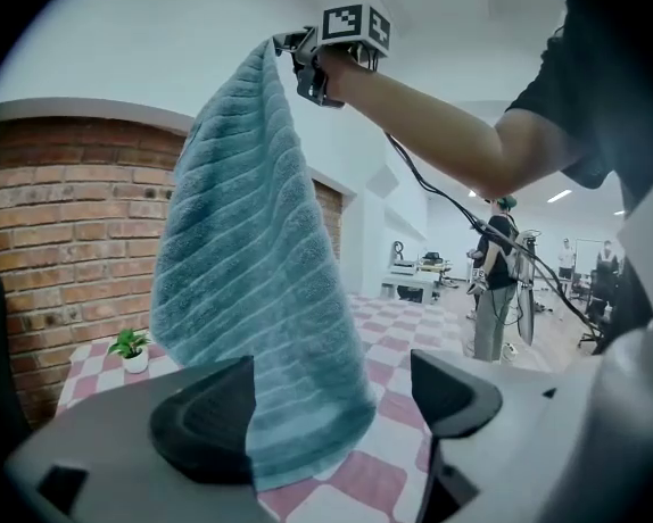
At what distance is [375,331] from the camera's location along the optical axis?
0.53 meters

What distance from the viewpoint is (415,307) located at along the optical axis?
2.418ft

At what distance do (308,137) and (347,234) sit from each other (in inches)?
28.63

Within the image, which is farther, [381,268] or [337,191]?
[381,268]

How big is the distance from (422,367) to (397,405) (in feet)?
0.91

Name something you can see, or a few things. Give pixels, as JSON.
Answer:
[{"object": "towel", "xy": [251, 282]}]

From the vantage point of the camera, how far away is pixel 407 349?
1.337 feet

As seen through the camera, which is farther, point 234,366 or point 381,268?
point 381,268

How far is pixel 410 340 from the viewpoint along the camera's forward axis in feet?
1.49

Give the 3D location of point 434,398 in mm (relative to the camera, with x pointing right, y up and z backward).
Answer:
(46, -60, -54)

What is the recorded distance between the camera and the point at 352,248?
1.29 m

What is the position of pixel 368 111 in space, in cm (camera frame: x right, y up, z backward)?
(5.7, 21.7, -19.9)

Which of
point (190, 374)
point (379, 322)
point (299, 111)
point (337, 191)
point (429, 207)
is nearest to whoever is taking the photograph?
point (190, 374)

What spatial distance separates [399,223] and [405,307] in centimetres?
212.3

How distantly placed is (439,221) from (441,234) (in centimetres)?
39.1

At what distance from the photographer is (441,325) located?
531mm

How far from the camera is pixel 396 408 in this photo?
226mm

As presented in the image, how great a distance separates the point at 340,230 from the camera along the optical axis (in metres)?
1.33
